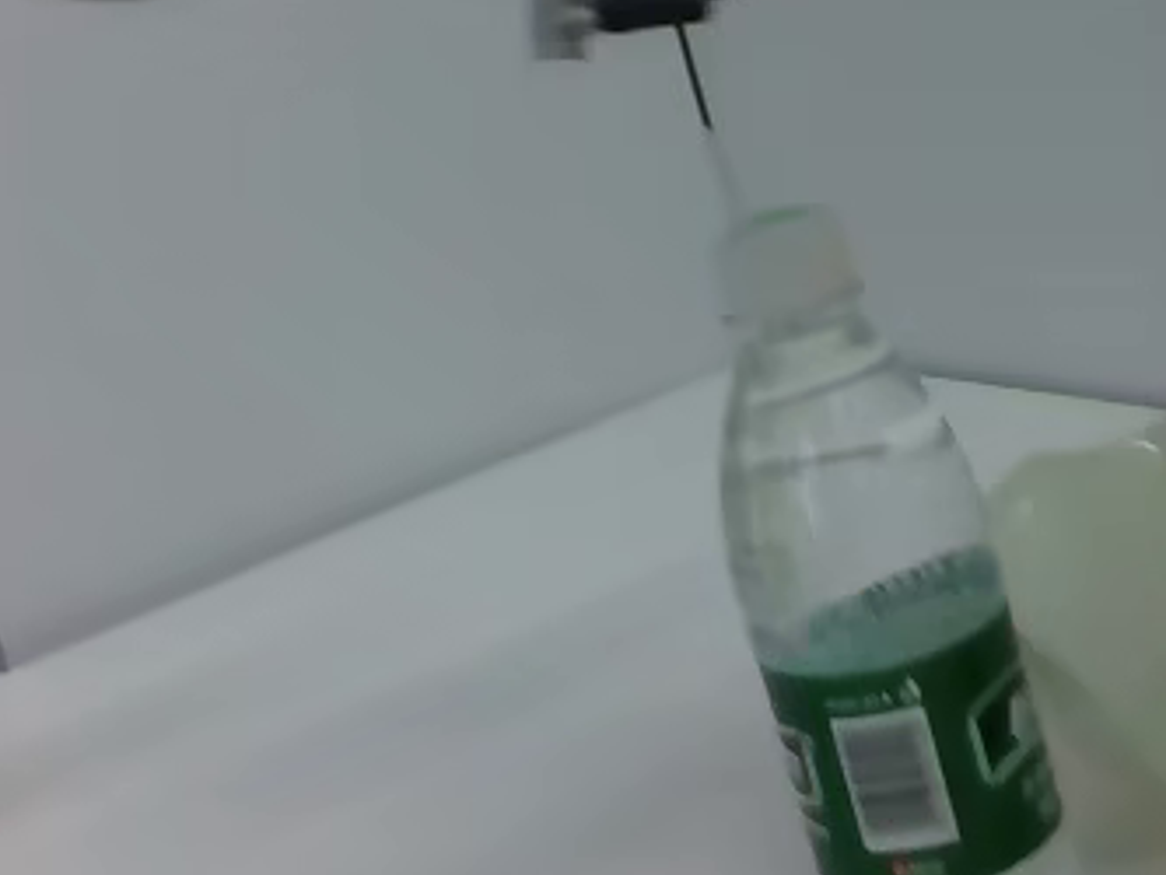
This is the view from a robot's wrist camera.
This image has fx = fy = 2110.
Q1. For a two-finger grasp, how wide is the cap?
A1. Roughly 29 millimeters.

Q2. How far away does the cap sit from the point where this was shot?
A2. Roughly 462 millimeters.

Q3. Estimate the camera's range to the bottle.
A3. Roughly 462 millimeters.

